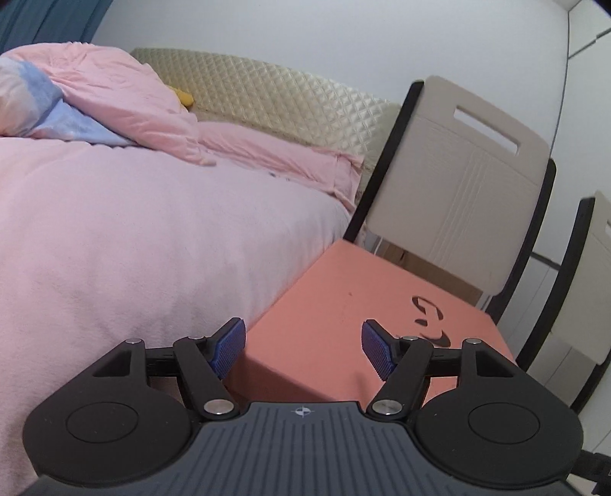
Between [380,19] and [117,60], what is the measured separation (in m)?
1.267

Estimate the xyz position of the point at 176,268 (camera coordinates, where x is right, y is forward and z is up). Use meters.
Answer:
(-0.071, 0.150, -0.006)

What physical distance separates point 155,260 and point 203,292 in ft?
0.111

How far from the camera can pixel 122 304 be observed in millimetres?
107

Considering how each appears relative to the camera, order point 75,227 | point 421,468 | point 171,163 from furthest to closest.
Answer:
point 171,163
point 75,227
point 421,468

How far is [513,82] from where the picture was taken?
976 millimetres

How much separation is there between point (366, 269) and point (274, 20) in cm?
157.7

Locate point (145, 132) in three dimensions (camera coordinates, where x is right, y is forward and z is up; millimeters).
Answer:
(-313, 469, 247)

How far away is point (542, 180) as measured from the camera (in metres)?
0.390

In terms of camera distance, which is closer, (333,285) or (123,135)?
(333,285)

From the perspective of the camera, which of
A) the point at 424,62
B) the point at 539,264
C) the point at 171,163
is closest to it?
the point at 171,163

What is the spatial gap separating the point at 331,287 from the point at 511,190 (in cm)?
40.8

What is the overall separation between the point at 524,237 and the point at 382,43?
1249mm

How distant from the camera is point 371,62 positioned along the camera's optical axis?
1.142m

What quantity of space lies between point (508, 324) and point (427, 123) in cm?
104.4

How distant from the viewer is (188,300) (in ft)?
0.473

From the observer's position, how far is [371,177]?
0.464 meters

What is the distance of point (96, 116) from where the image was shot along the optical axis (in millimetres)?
395

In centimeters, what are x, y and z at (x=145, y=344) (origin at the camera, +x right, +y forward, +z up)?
(-6.9, 10.8, -3.9)

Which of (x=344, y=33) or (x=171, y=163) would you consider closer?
(x=171, y=163)

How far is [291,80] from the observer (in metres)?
1.164

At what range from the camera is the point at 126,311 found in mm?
107

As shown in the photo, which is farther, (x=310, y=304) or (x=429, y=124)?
(x=429, y=124)
